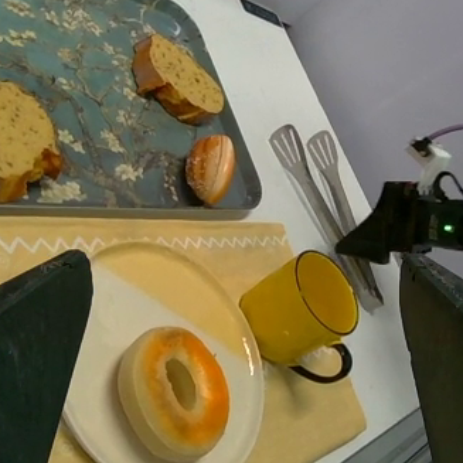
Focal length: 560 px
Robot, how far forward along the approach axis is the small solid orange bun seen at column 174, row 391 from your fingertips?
6.7 centimetres
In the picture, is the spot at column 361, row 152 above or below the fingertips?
above
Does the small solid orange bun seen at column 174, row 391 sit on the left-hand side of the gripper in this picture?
yes
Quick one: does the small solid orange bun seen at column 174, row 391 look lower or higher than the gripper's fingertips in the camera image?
lower
